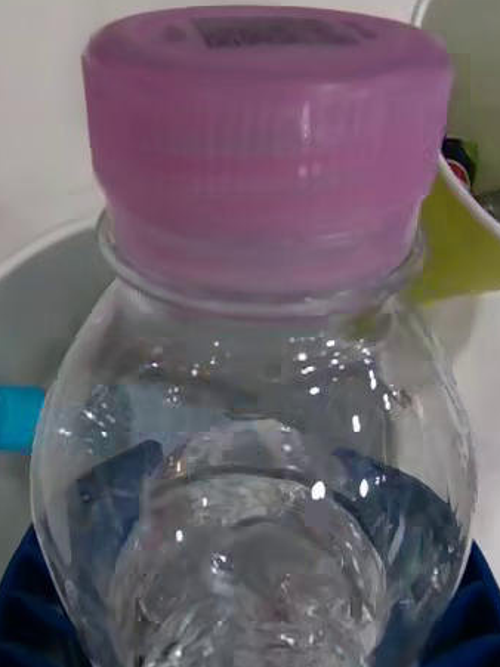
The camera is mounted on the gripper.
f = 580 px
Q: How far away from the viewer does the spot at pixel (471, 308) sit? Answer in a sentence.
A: The spot at pixel (471, 308) lies at roughly 20.8 in from the camera.
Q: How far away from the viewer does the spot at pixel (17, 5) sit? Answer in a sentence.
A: The spot at pixel (17, 5) lies at roughly 18.7 in from the camera.
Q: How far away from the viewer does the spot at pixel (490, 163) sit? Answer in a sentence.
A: The spot at pixel (490, 163) lies at roughly 18.3 in from the camera.
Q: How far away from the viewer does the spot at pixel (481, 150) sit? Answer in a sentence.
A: The spot at pixel (481, 150) lies at roughly 18.4 in from the camera.
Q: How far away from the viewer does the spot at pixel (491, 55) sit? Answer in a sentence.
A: The spot at pixel (491, 55) lies at roughly 15.4 in from the camera.
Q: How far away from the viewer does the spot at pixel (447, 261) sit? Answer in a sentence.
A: The spot at pixel (447, 261) lies at roughly 14.1 in from the camera.
